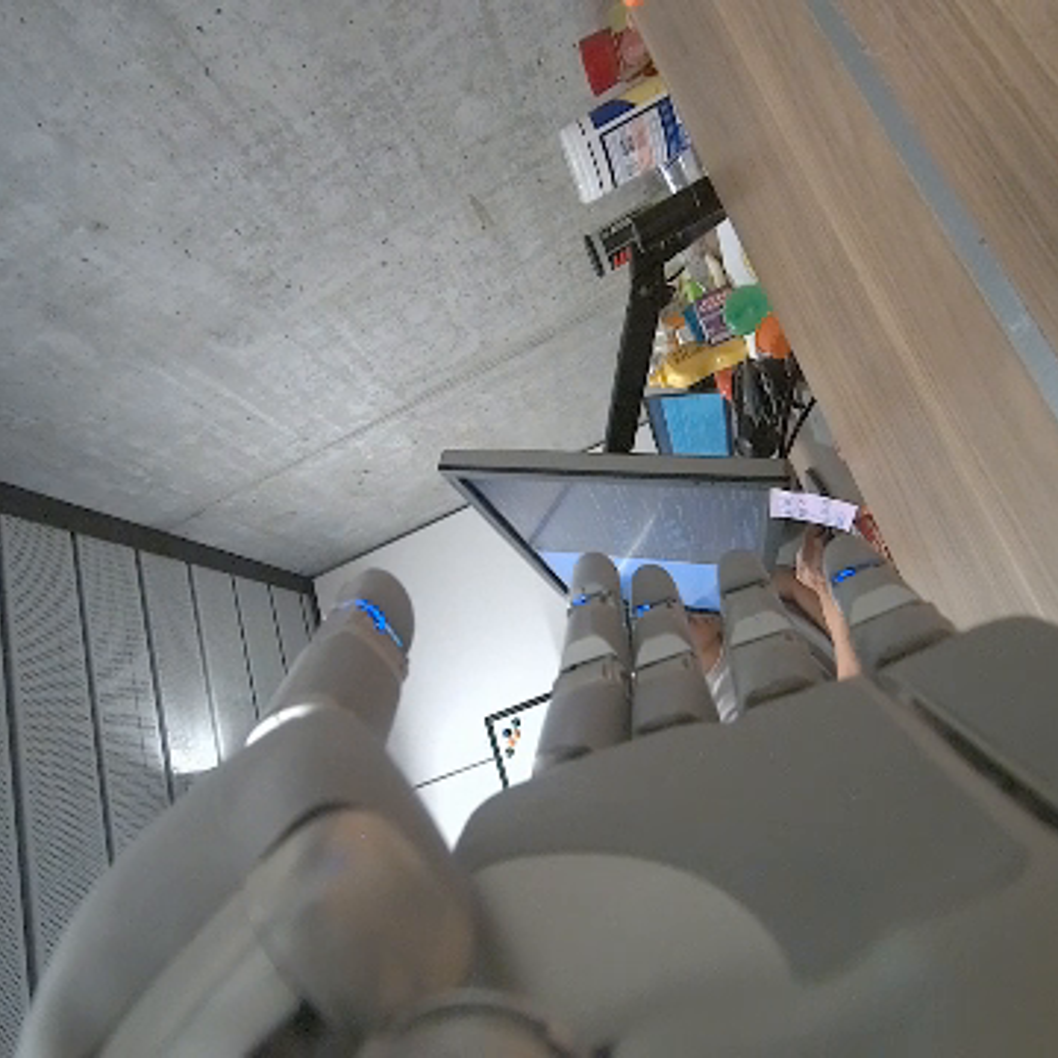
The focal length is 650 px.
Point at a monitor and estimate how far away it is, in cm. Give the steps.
Location: (642, 509)
Edges: (495, 526), (783, 536)
Size in pixels = sqrt((783 - 495)**2 + (536 - 526)**2) = 288 px
Real size ~ 35.1 cm
Depth = focal length * real size / size in pixels = 650 * 35.1 / 288 = 79.2 cm
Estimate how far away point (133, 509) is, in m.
1.84
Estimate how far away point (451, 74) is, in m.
1.03
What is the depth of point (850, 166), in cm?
33.8
